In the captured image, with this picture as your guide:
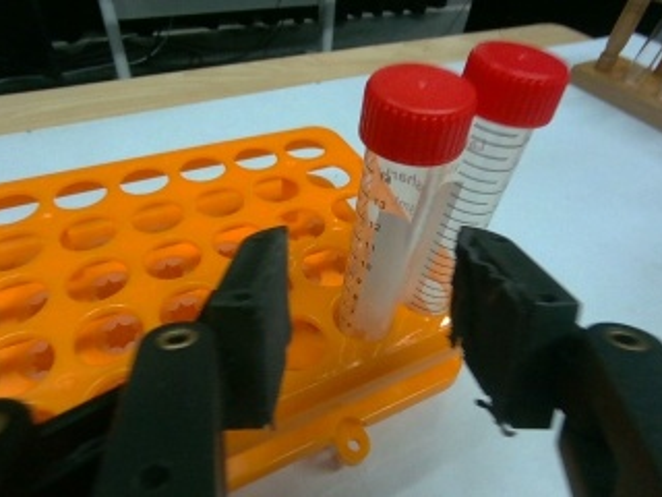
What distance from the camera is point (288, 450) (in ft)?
0.434

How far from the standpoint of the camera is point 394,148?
82mm

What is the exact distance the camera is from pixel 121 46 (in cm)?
141.5

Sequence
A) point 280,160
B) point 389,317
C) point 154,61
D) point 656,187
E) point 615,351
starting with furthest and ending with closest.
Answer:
point 154,61
point 656,187
point 280,160
point 389,317
point 615,351

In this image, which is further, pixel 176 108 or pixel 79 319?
pixel 176 108

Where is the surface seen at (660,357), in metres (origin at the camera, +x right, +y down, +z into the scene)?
(0.046, 0.015, 0.062)

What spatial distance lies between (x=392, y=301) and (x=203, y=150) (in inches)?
4.43

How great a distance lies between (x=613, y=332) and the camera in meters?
0.068

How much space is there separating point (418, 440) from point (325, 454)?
0.033 metres

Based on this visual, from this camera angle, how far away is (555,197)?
0.268m

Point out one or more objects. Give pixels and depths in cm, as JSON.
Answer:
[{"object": "red-capped tube", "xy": [400, 208], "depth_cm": 9.4}, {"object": "orange tube rack", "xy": [79, 301], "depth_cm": 13.0}]

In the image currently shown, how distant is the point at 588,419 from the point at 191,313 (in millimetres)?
106

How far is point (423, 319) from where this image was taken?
135 millimetres

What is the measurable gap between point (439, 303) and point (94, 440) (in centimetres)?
9.8

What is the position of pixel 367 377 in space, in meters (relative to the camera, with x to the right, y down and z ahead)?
(0.010, 0.036, 0.125)

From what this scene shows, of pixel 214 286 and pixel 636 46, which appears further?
pixel 636 46

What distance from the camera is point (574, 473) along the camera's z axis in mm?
66

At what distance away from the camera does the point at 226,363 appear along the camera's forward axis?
74 mm
